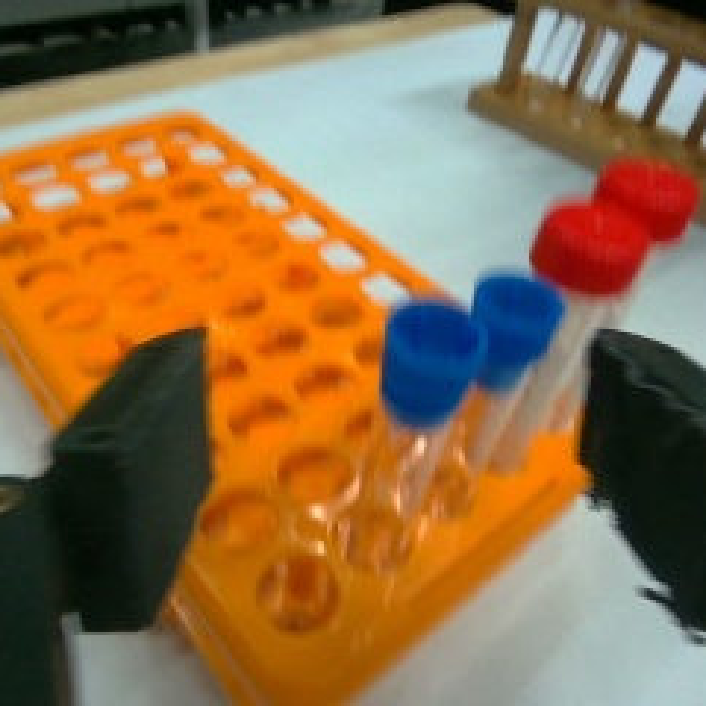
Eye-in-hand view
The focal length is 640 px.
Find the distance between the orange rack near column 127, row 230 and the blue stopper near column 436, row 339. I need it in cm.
About 15.9 cm.

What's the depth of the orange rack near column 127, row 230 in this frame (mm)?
Maybe 230 mm.

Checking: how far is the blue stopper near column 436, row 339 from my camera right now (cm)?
About 10.7 cm.

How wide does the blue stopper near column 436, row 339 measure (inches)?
I'd put it at 0.6 in.

